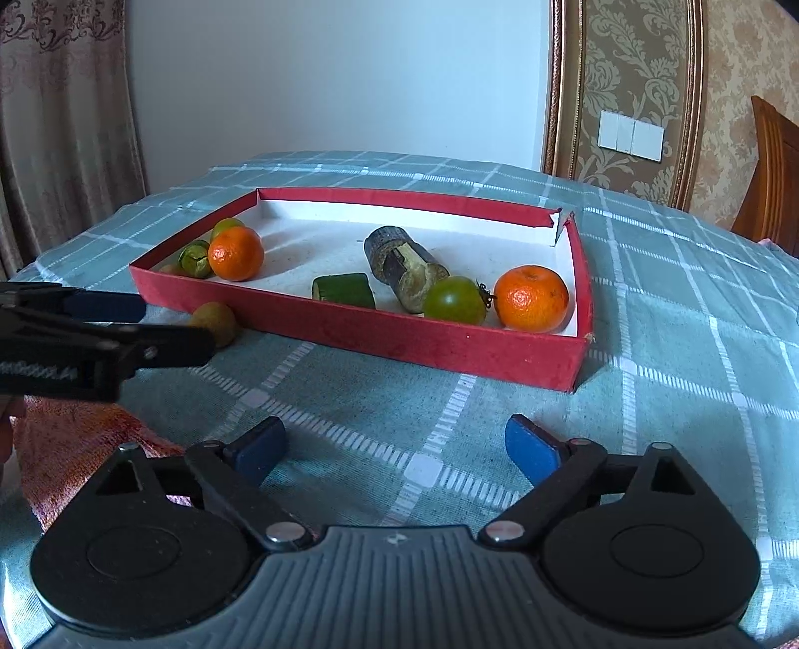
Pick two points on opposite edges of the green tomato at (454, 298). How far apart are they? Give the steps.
True size ~ 3.2 cm
Opposite edges: (427, 294), (485, 303)
Size in pixels = sqrt((485 - 427)**2 + (303 - 294)**2) = 59 px
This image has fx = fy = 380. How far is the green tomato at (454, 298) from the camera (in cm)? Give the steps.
Depth = focal length * true size / size in pixels = 380 * 3.2 / 59 = 20.6 cm
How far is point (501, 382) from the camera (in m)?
0.185
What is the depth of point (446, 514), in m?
0.128
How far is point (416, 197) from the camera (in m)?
0.329
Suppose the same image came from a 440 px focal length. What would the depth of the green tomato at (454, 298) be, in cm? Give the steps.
Depth = focal length * true size / size in pixels = 440 * 3.2 / 59 = 23.9 cm
